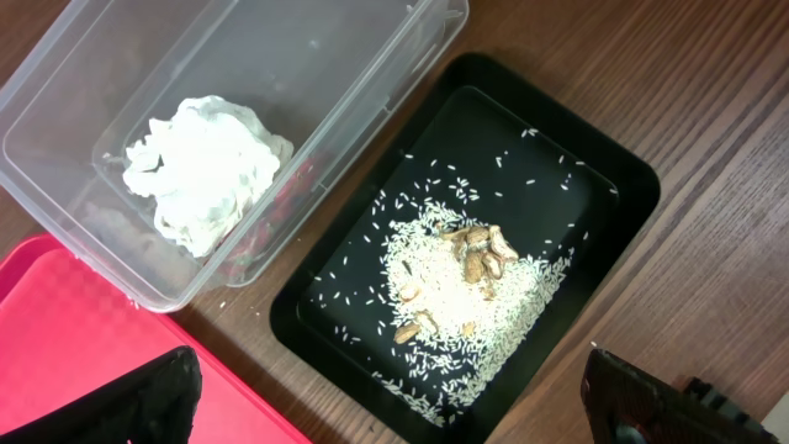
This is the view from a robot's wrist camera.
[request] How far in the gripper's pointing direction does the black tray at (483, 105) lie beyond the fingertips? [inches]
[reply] Still 10.9 inches.
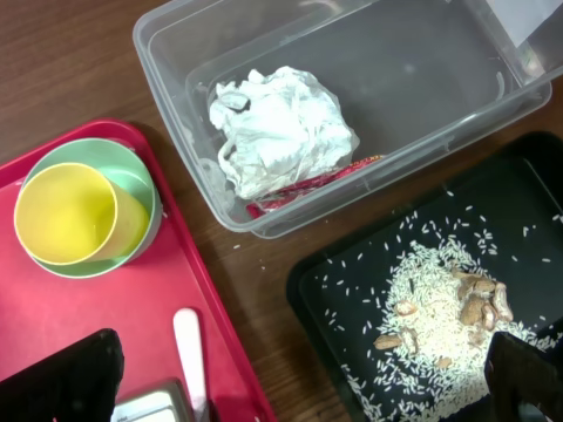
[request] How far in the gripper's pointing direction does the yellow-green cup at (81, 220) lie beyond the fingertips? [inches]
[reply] Still 8.6 inches.
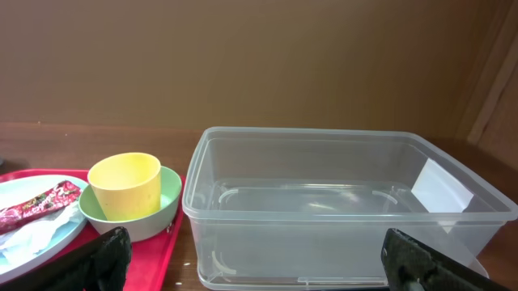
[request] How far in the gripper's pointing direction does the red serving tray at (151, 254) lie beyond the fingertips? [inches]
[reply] Still 5.7 inches.
